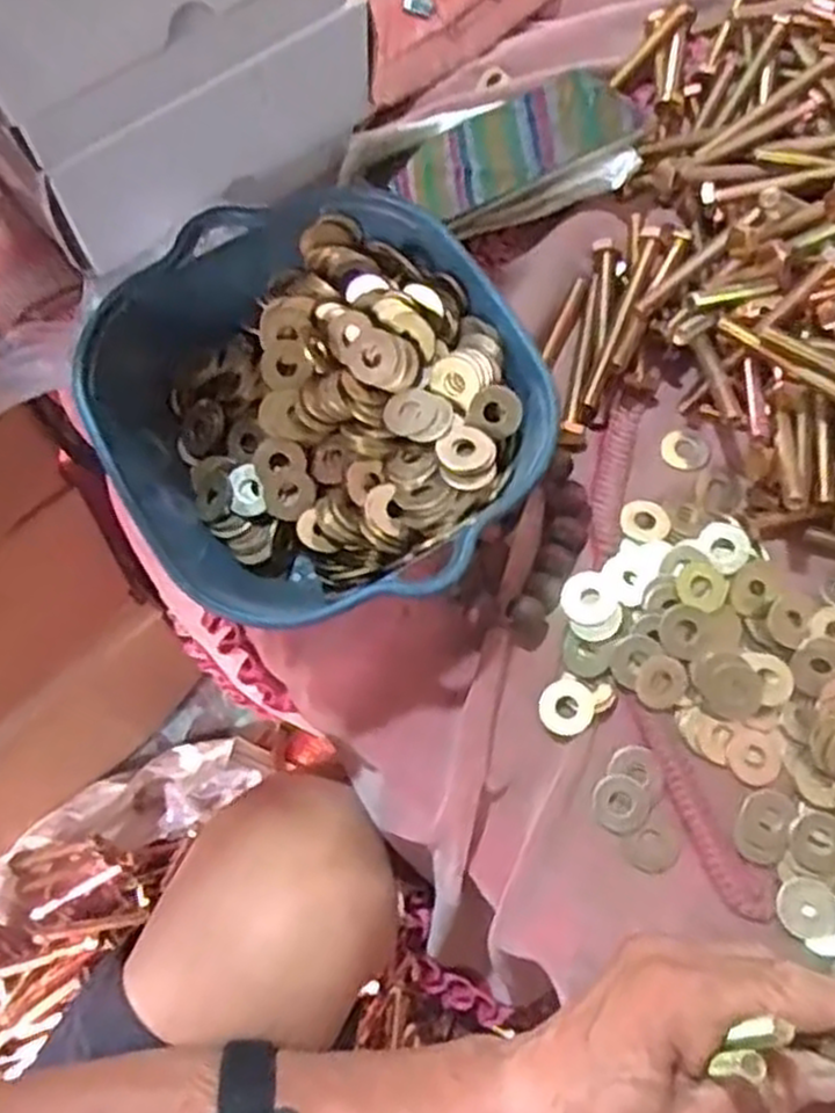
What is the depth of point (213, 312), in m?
0.387
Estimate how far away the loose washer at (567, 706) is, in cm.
41.4
